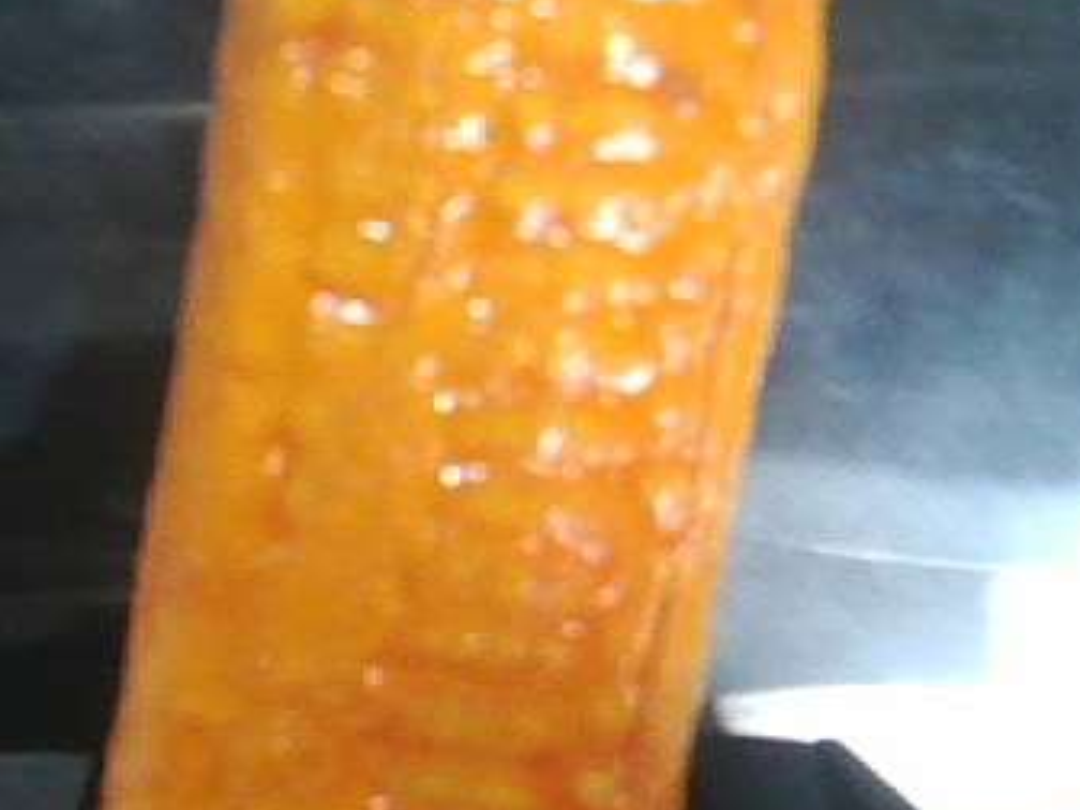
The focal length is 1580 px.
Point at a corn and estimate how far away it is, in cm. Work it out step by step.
Location: (519, 78)
Edges: (169, 421), (728, 504)
Size in the image = sqrt((728 - 169)^2 + (504 - 421)^2) = 565 px
True size: about 3.5 cm
Distance from the camera = focal length * true size / size in the image = 1580 * 3.5 / 565 = 9.8 cm
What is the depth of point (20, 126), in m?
0.139
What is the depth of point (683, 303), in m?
0.094
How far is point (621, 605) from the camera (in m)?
0.095
